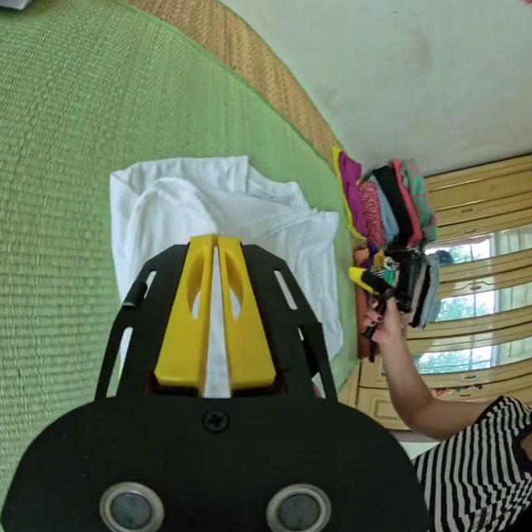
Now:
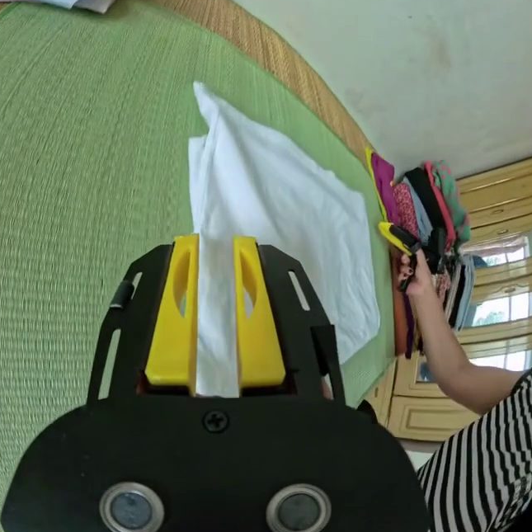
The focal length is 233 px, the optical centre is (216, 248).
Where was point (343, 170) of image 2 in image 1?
[307, 178]
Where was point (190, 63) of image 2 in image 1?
[126, 62]
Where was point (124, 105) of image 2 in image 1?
[29, 134]
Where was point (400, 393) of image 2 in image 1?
[366, 384]
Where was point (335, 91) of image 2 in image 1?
[304, 87]
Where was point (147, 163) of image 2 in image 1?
[56, 215]
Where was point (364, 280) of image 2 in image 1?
[327, 297]
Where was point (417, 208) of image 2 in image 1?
[383, 206]
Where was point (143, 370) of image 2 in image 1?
on the gripper
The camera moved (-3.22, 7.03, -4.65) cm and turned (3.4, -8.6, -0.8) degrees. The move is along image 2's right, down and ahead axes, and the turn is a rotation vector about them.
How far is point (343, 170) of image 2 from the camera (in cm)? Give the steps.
Same point in image 1: (307, 178)
Lens distortion: too large to triangulate
Estimated depth: about 58.3 cm
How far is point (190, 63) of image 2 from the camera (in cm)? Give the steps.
Same point in image 1: (126, 62)
Lens distortion: too large to triangulate
Estimated depth: about 29.5 cm
